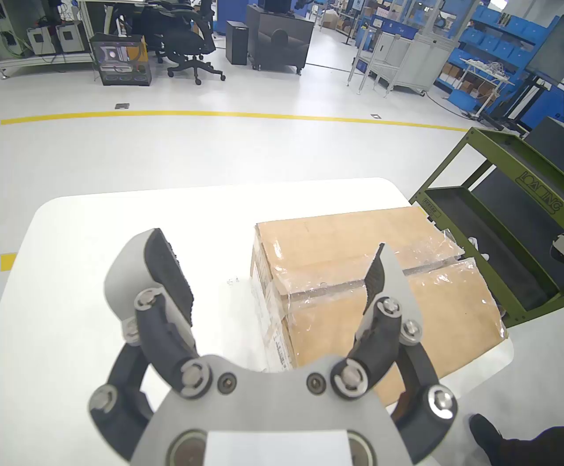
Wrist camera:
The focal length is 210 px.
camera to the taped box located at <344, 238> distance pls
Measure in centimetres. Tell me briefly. The distance from the camera to the taped box located at <344, 238> is 28.9 cm.
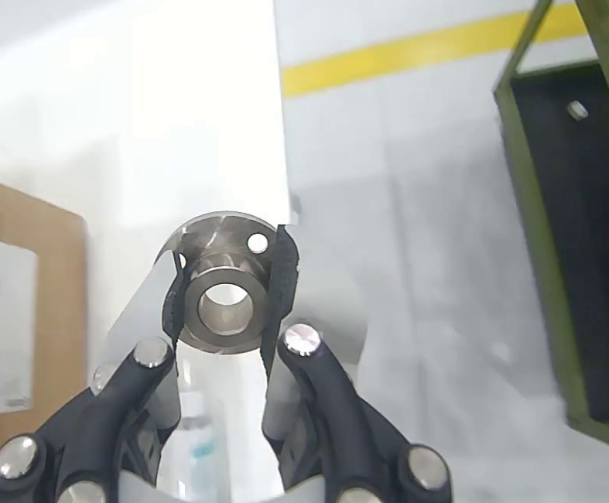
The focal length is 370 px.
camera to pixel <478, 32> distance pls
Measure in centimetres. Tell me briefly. The distance from the camera to pixel <478, 32> is 97.8 cm.
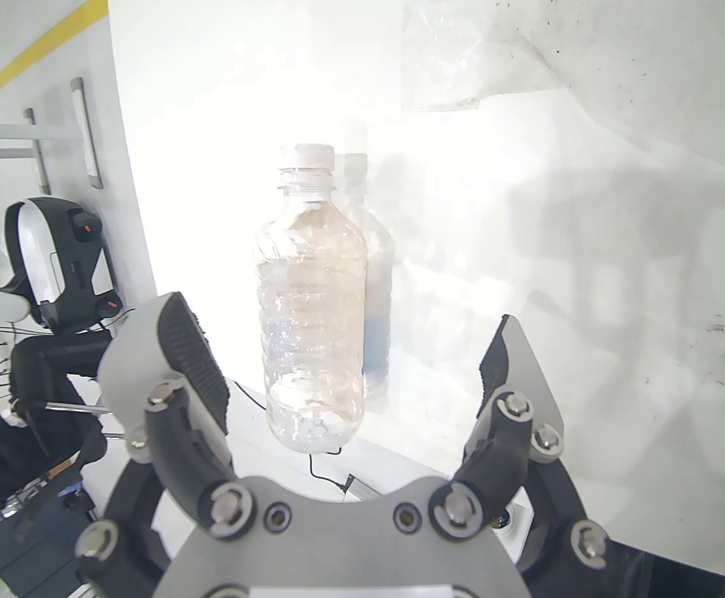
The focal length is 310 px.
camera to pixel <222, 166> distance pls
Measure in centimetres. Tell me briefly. The distance from the camera to pixel <222, 166> is 22.6 cm.
